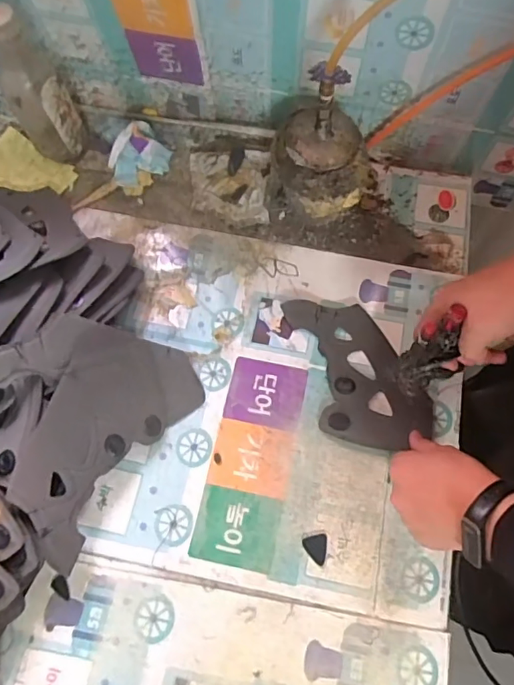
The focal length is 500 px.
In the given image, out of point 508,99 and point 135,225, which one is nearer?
point 508,99

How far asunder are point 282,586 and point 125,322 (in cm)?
34.4

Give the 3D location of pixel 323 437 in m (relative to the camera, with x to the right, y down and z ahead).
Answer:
(0.076, 0.105, 0.569)

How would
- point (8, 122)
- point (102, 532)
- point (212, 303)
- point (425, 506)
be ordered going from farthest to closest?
point (8, 122)
point (212, 303)
point (102, 532)
point (425, 506)

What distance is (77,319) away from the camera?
55.7 cm

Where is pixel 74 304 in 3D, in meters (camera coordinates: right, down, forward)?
(-0.201, -0.045, 0.572)

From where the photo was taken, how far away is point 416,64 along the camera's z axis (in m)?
0.518

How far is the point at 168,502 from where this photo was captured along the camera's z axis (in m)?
0.565

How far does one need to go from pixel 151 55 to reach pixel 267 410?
0.458 m

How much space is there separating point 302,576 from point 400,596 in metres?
0.101

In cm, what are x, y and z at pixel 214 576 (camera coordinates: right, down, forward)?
(-4.1, 23.6, 54.1)

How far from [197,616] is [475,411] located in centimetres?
36.8

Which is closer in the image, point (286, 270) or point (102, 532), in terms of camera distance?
point (102, 532)

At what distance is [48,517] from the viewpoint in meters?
0.520

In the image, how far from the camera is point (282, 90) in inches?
23.69

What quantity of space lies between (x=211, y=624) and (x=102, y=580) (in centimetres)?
12.0

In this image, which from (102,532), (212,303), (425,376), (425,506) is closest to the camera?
(425,506)

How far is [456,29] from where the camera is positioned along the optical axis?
0.467 meters

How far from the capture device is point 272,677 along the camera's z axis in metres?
0.513

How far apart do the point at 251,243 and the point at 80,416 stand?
0.289 meters

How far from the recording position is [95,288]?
1.929 ft

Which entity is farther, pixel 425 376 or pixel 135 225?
pixel 135 225

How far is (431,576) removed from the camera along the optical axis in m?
0.524
